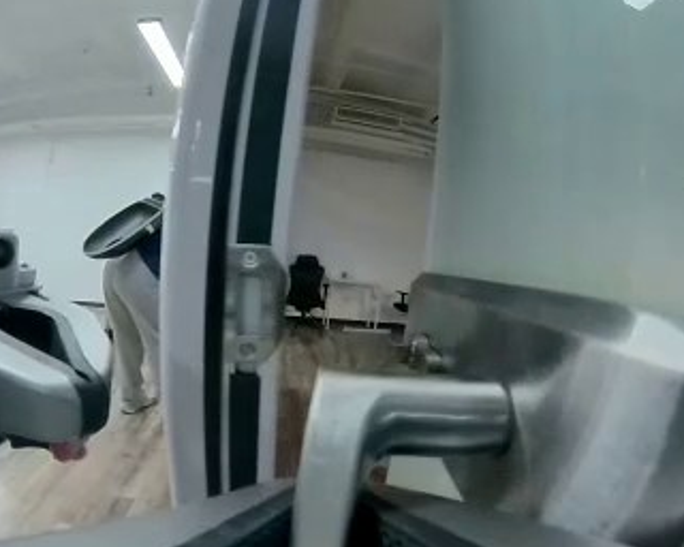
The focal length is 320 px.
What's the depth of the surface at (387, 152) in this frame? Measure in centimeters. Roughly 517.3 centimeters
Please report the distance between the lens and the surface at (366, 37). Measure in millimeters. Roughly 3202 millimeters
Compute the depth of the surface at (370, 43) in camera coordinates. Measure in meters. Roughly 3.303 meters
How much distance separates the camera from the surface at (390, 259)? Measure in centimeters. Roughly 522.2 centimeters
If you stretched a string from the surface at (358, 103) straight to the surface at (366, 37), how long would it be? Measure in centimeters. Roughly 129.3 centimeters
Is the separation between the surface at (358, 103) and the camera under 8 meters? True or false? True
